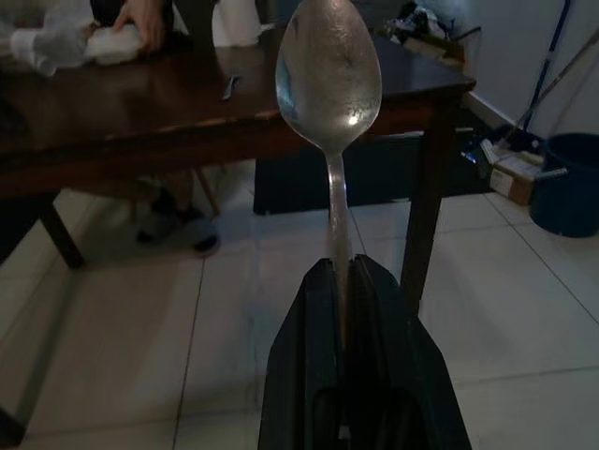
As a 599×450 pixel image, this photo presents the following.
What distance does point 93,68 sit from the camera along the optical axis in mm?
762

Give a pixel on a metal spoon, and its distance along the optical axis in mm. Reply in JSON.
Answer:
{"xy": [328, 70], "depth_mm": 129}

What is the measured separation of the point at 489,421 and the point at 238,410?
54.7 centimetres

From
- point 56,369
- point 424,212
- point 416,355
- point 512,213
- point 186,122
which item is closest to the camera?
point 416,355

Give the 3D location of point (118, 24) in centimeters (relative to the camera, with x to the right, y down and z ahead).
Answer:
(-38.1, -41.1, 80.5)

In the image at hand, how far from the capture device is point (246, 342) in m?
0.99

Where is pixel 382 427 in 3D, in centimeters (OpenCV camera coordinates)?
(1.5, 3.7, 6.6)

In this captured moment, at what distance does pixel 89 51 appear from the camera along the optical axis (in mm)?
795

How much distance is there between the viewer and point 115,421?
2.811 feet

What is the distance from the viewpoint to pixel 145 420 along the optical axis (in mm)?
855

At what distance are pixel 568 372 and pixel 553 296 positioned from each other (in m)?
0.24

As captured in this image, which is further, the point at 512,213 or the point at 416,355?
the point at 512,213

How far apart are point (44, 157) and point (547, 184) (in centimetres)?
135.2

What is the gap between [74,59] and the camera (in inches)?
31.16

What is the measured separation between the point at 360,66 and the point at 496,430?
0.92m

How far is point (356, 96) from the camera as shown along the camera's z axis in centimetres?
12.9

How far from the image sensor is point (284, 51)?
133 millimetres

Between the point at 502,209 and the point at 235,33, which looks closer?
the point at 235,33
